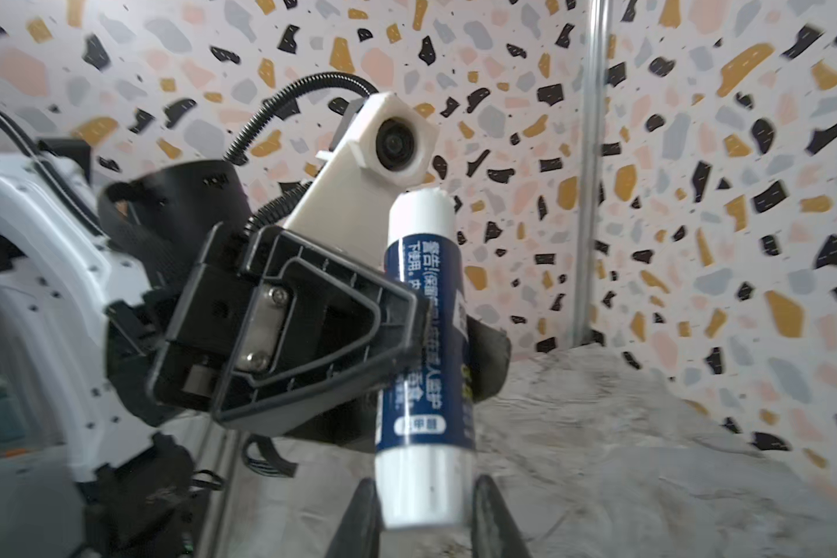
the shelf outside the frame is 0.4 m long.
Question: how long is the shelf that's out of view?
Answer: the shelf is 0.4 m long.

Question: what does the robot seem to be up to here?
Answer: it looks like one gripper is holding up a small tube while another gripper reaches in around its lower end.

Question: Tell me the horizontal and vertical moves to align the end effector with the glue stick @ (x=447, y=364). Use centimetres.
Answer: 0.7 to the right and 2.4 up

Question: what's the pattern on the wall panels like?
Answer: they have a terrazzo-style pattern of scattered irregular chips in colours like black, mustard, pink and grey.

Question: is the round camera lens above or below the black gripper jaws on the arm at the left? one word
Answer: above

Question: Question for the scene: gripper goes 4 cm ahead in its facing direction — is the glue stick @ (x=447, y=364) still beyond it?
Answer: No

